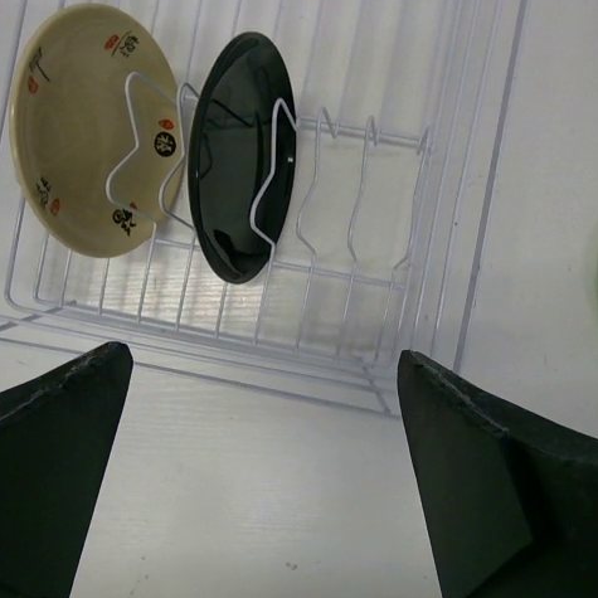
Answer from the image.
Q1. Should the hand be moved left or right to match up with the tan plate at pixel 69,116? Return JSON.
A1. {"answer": "left"}

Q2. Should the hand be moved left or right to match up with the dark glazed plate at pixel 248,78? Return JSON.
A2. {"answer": "left"}

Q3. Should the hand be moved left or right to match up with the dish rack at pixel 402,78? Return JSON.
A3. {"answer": "right"}

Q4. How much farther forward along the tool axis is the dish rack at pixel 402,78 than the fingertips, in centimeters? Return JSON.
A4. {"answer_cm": 29.2}

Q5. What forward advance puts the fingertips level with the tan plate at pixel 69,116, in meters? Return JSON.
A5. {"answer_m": 0.185}

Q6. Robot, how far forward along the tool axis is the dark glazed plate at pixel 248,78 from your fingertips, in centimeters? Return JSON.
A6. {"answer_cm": 18.5}

